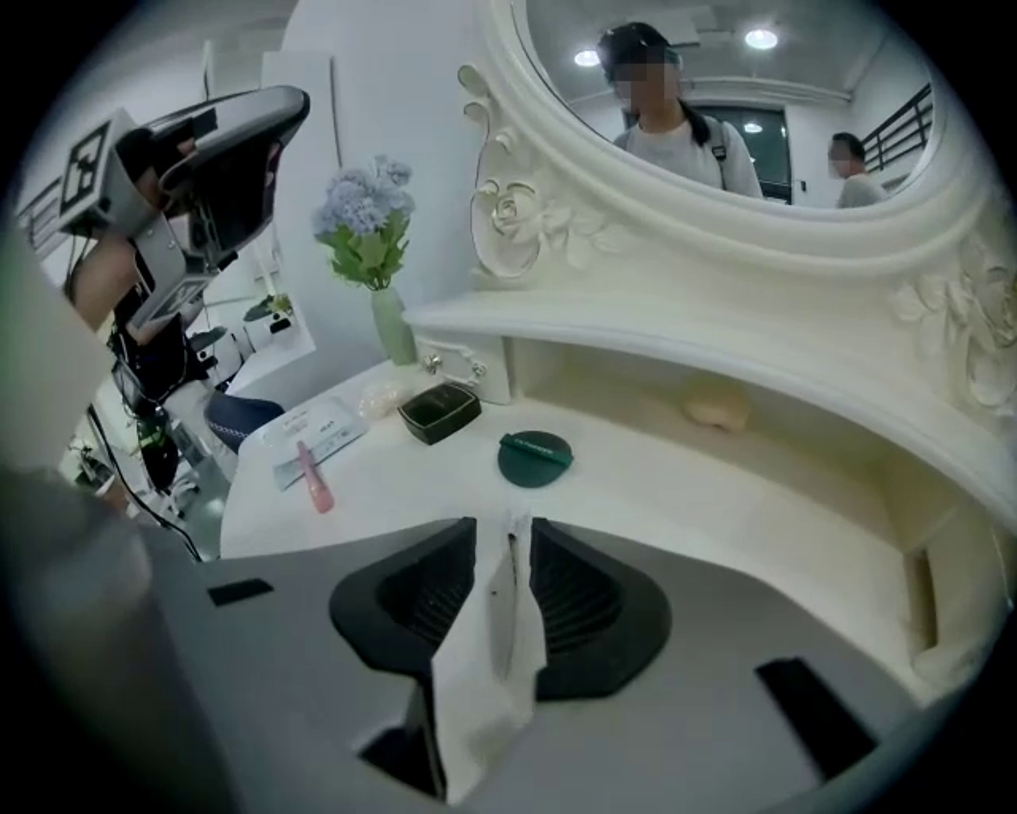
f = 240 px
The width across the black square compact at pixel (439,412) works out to 0.07 meters.
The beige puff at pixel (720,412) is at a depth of 0.16 meters.
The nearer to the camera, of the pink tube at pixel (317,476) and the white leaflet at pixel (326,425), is the pink tube.
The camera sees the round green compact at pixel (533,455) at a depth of 0.17 meters.
